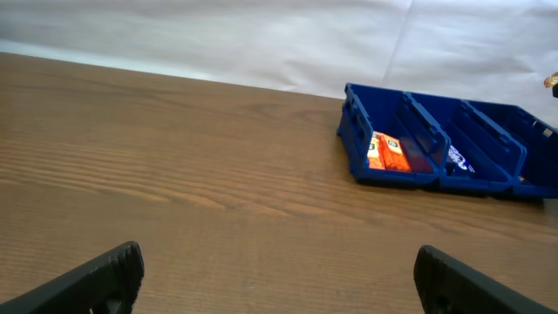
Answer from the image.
Looking through the camera, pixel 431,20 is about 50.2cm away.
The distance from the camera to pixel 326,271 is 26.7cm.
Of pixel 21,87 and pixel 59,44, the one in front from the camera's view is pixel 21,87.
